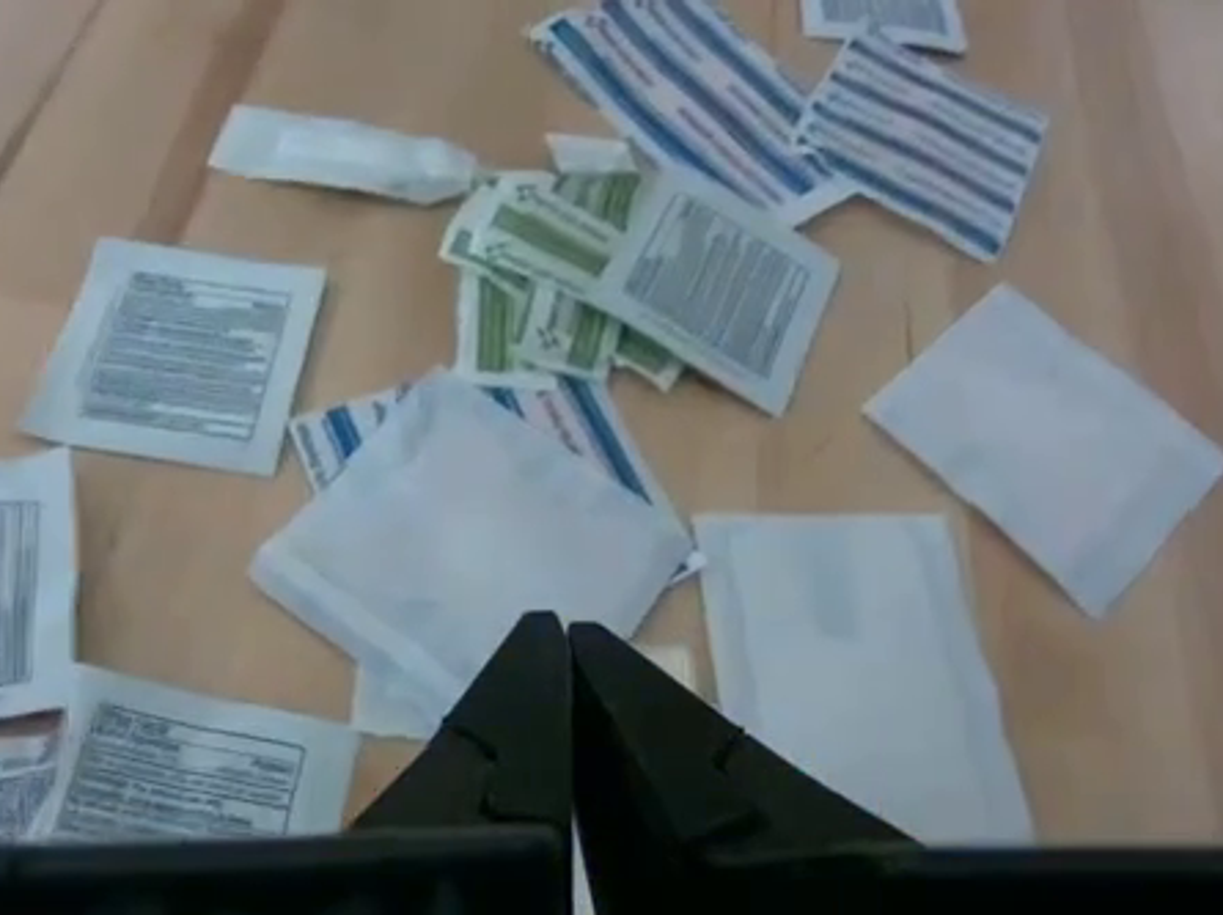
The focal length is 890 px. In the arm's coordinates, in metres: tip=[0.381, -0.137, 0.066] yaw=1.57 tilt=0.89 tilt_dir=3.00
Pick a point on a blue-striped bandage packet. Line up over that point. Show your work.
Blue-striped bandage packet: pixel (922, 136)
Where the gripper would land: (505, 760)
Gap right in the picture ≈ 0.109 m
Gap up in the picture ≈ 0.161 m
Picture right, in the arm's axes = (cos(yaw), sin(yaw)) = (cos(1.57), sin(1.57)) = (0.001, 1.000)
Picture up, in the arm's axes = (-sin(yaw), cos(yaw)) = (-1.000, 0.001)
Move = gap right × picture right + gap up × picture up = 0.109 × (0.001, 1.000) + 0.161 × (-1.000, 0.001) = (-0.161, 0.109) m
New position = tip + move = (0.381, -0.137) + (-0.161, 0.109) = (0.220, -0.028) m
Length of the move = √((-0.161)² + 0.109²) = 0.194 m
Lined up before the move (within 0.02 m)? 0.194 ≥ 0.02, so no
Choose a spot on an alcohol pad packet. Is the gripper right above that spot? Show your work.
Alcohol pad packet: pixel (1040, 430)
Where the gripper would land: (505, 760)
Gap right in the picture ≈ 0.119 m
Gap up in the picture ≈ 0.073 m
Picture right, in the arm's axes = (cos(yaw), sin(yaw)) = (cos(1.57), sin(1.57)) = (0.001, 1.000)
Picture up, in the arm's axes = (-sin(yaw), cos(yaw)) = (-1.000, 0.001)
Move = gap right × picture right + gap up × picture up = 0.119 × (0.001, 1.000) + 0.073 × (-1.000, 0.001) = (-0.073, 0.119) m
New position = tip + move = (0.381, -0.137) + (-0.073, 0.119) = (0.308, -0.018) m
Length of the move = √((-0.073)² + 0.119²) = 0.140 m
Lined up (within 0.02 m)? 0.140 ≥ 0.02, so no
